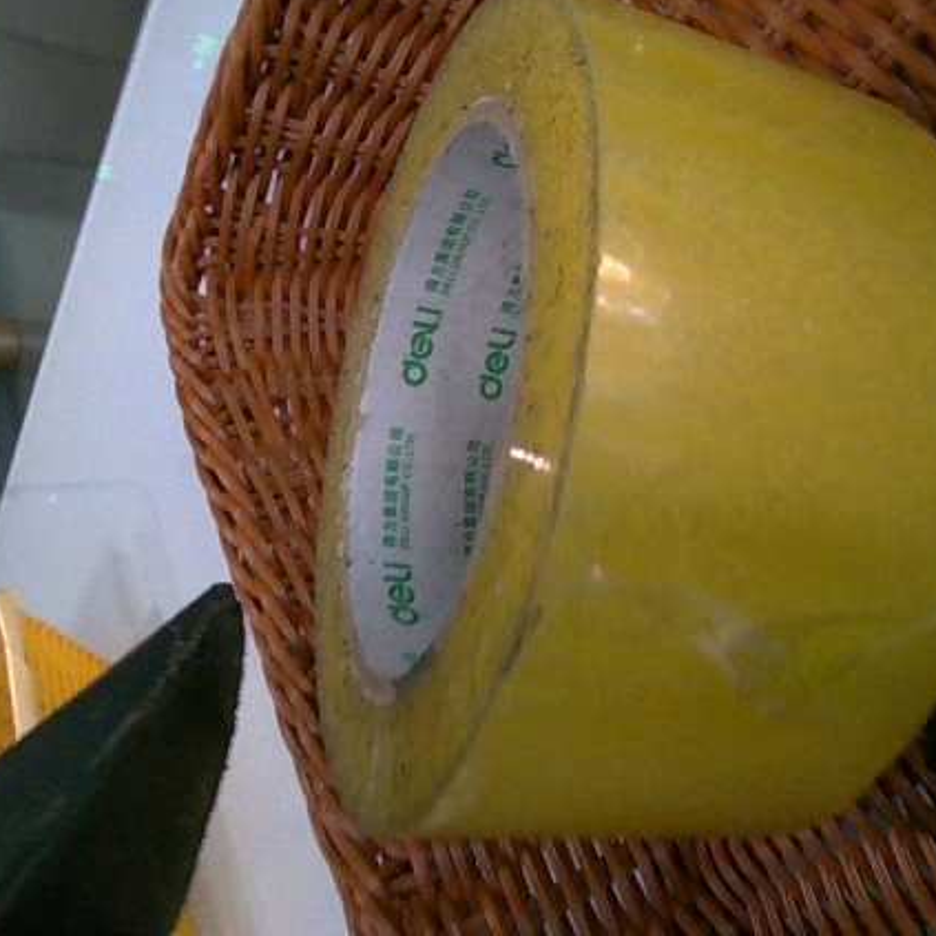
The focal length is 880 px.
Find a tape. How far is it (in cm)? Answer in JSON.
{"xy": [724, 428], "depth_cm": 7.0}
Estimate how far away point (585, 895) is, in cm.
16.4
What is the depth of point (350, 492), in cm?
13.7
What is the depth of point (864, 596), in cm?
7.3
